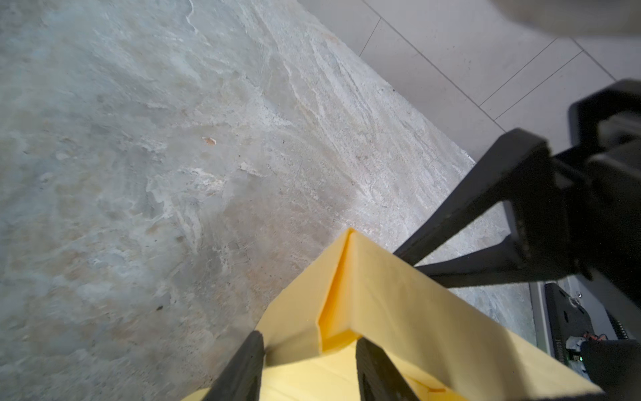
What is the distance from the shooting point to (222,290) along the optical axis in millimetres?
151

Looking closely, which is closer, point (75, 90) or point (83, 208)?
point (83, 208)

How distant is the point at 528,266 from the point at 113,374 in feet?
0.679

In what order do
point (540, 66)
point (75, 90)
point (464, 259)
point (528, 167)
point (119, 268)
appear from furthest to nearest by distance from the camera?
point (540, 66), point (75, 90), point (119, 268), point (464, 259), point (528, 167)

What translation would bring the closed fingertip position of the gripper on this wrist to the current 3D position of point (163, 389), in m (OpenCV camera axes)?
(-0.077, 0.037, 0.025)

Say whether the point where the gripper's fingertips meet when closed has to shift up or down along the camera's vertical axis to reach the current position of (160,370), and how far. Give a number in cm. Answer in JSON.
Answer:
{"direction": "down", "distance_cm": 2.9}

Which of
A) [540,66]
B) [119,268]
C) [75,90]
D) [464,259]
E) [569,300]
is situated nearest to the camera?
[464,259]

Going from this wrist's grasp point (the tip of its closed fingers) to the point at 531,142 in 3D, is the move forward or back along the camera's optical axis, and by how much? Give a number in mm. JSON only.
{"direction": "back", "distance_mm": 17}

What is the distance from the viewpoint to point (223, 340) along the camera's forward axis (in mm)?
140

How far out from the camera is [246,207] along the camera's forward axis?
18.5 centimetres

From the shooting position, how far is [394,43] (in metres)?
0.426

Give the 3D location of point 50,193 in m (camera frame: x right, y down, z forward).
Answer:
(-0.158, -0.012, 0.136)

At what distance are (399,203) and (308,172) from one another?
120 mm

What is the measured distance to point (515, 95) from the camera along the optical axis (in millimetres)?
386

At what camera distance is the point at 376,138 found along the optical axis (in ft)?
1.022

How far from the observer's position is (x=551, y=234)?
0.092 meters

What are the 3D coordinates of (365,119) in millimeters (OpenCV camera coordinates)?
(80, -125, 320)

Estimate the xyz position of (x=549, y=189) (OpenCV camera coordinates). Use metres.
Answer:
(0.088, -0.008, 0.082)

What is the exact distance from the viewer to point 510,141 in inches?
3.33

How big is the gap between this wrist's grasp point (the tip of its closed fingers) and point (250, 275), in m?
0.081

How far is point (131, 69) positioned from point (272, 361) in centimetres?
25.0

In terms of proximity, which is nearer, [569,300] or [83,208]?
[83,208]

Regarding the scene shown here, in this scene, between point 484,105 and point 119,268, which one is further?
point 484,105

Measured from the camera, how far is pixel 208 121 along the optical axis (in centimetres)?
20.7

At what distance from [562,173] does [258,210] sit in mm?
174

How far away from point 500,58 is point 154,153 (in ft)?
1.695

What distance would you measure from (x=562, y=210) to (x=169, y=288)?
19.8 centimetres
